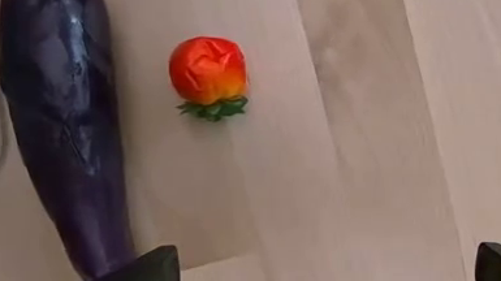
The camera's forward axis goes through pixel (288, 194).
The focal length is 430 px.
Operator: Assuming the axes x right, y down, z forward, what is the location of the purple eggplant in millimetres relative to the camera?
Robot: -88, -32, 168
